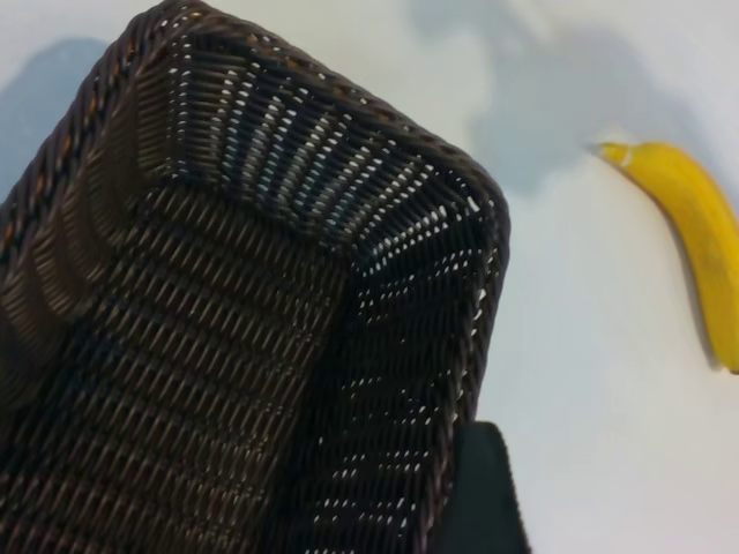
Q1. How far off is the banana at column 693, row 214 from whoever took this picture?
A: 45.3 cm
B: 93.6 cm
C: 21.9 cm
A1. A

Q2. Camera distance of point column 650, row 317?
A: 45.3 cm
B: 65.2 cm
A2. A

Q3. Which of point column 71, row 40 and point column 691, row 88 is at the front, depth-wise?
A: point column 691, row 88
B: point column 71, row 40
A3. B

